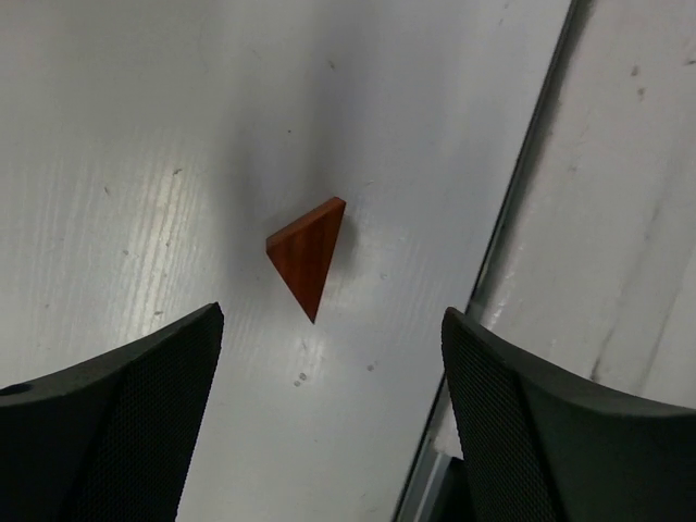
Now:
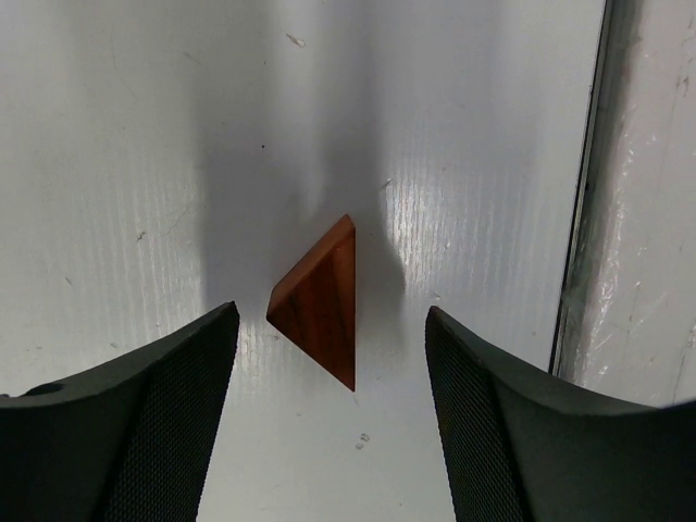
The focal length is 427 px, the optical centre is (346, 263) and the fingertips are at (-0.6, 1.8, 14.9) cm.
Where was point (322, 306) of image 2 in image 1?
[309, 253]
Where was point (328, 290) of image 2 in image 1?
[317, 243]
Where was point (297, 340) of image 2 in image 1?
[284, 275]
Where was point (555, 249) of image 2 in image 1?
[472, 262]
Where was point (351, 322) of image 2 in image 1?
[326, 270]
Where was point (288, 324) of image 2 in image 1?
[281, 261]
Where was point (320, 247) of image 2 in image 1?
[317, 211]
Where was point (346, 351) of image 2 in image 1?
[316, 291]
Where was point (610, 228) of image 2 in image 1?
[512, 256]
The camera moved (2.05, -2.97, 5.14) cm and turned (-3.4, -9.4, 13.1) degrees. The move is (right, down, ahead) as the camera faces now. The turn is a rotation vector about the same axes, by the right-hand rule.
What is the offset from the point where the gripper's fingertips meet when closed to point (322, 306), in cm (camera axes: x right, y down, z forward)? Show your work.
In image 1: (309, 253)
Lens distortion: small
Without the rotation = (309, 253) rotated by (3.4, 9.4, -13.1) degrees = (374, 228)
Parallax in y = 228 - 306 = -78 px
Pixels from centre = 228 - 263 = -35 px
Depth = (focal length * move down - pixels from centre * move ahead) / parallax = (427 * (-2.97) - (-35) * 5.14) / (-78) = (-1268.19 - (-179.9)) / (-78) = -1088.29 / (-78) = 14.0 cm
Right of the camera = (x - centre x) * depth / focal length = (322 - 346) * 14.0 / 427 = -0.8 cm
Down from the camera = (y - centre y) * depth / focal length = (306 - 263) * 14.0 / 427 = 1.4 cm
Offset = (right, down, depth) - fingertips = (-0.8, 1.4, 14.0) - (-0.6, 1.8, 14.9) = (-0.2, -0.4, -0.9) cm
Would closing now pinch that exact spot? yes
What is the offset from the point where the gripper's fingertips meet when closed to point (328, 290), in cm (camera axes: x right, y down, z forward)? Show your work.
In image 1: (317, 243)
Lens distortion: small
Without the rotation = (317, 243) rotated by (3.4, 9.4, -13.1) degrees = (380, 217)
Parallax in y = 217 - 290 = -73 px
Pixels from centre = 217 - 263 = -46 px
Depth = (focal length * move down - pixels from centre * move ahead) / parallax = (427 * (-2.97) - (-46) * 5.14) / (-73) = (-1268.19 - (-236.44)) / (-73) = -1031.75 / (-73) = 14.1 cm
Right of the camera = (x - centre x) * depth / focal length = (328 - 346) * 14.1 / 427 = -0.6 cm
Down from the camera = (y - centre y) * depth / focal length = (290 - 263) * 14.1 / 427 = 0.9 cm
Offset = (right, down, depth) - fingertips = (-0.6, 0.9, 14.1) - (-0.6, 1.8, 14.9) = (0.0, -0.9, -0.8) cm
Would closing now pinch that exact spot? maybe
